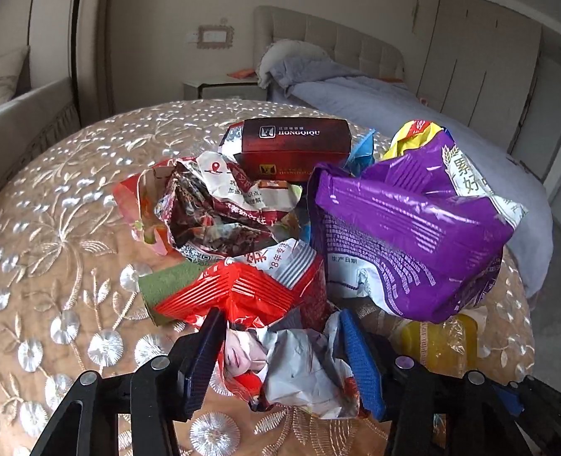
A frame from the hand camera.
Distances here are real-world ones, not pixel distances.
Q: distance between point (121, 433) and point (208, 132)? around 37.2 cm
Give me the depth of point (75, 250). around 15.5 cm
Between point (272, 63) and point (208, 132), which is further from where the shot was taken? point (272, 63)
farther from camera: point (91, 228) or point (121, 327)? point (91, 228)
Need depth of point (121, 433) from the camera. around 7.5 cm
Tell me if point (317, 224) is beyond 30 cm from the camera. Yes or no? no
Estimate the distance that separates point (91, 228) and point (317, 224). around 18.7 cm
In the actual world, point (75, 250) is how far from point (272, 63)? around 161.2 cm
